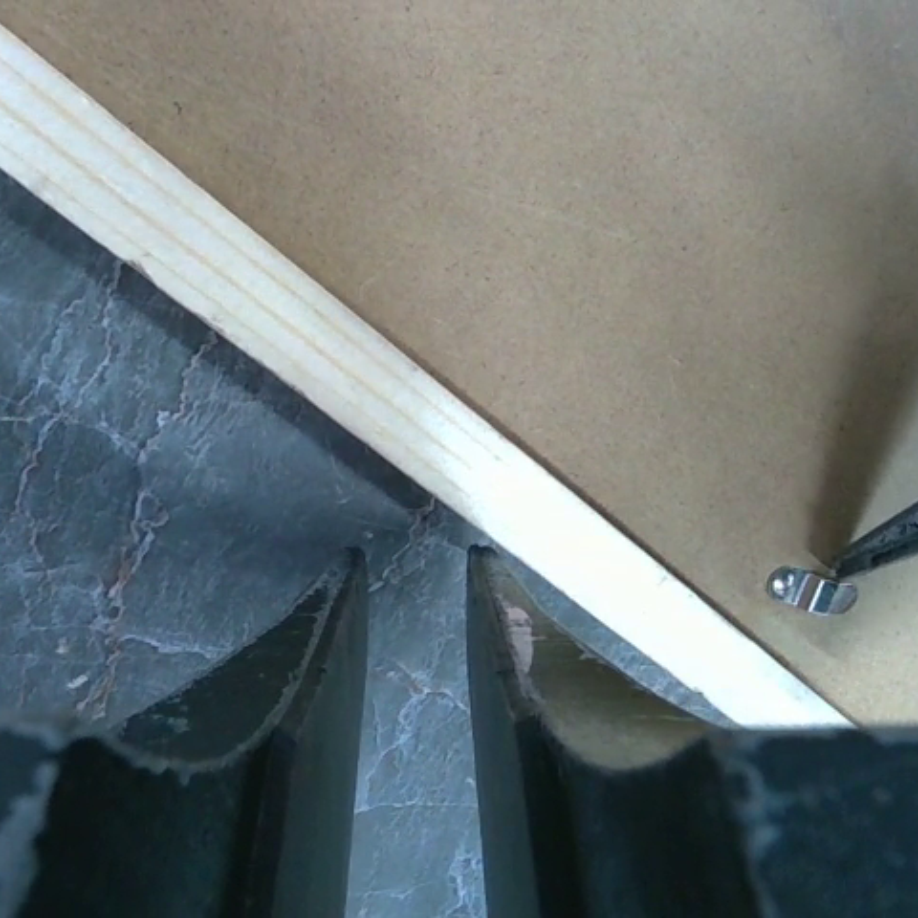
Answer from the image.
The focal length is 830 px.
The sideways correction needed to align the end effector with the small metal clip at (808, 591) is 8.1 cm to the right.
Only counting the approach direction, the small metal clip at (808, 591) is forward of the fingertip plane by 0.6 cm.
